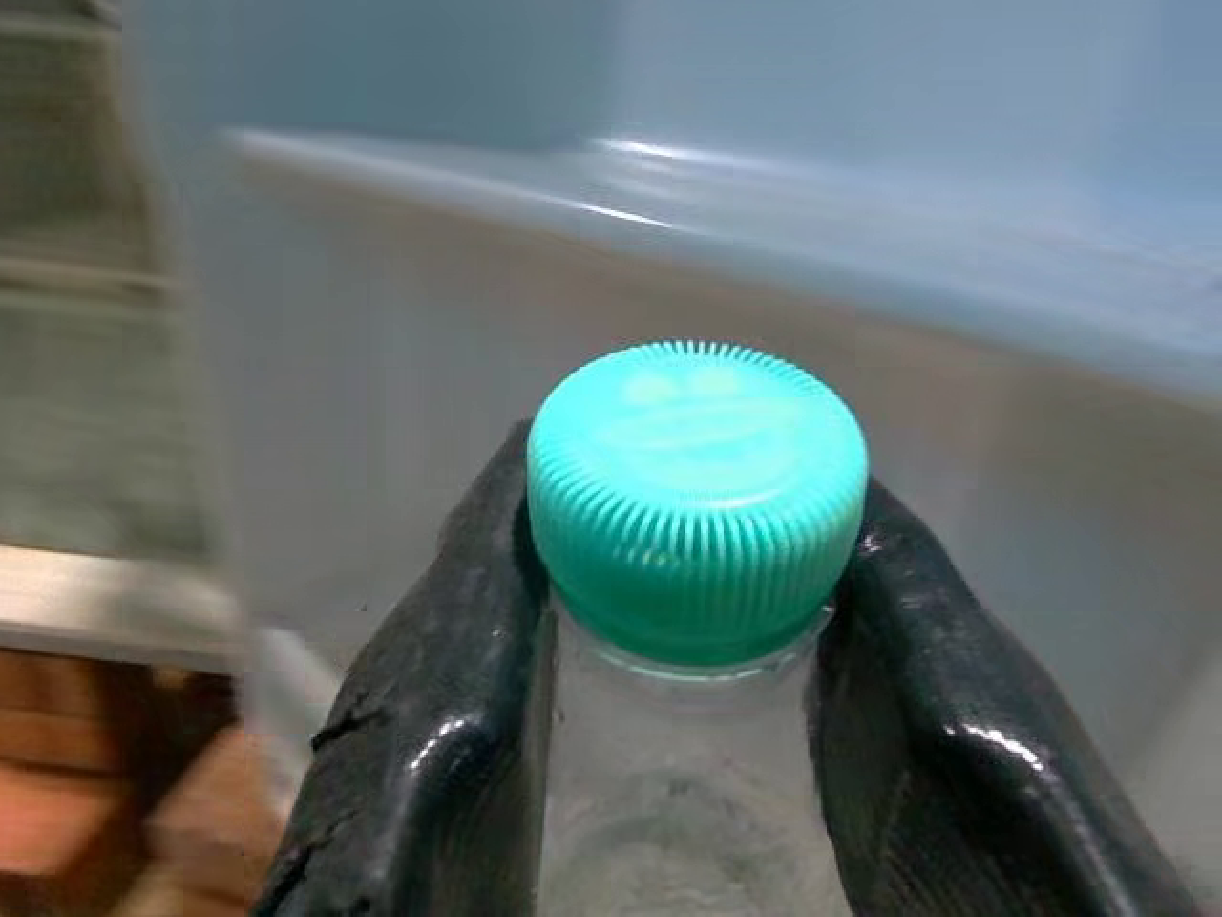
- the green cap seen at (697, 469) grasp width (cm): 3
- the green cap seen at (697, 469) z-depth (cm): 7
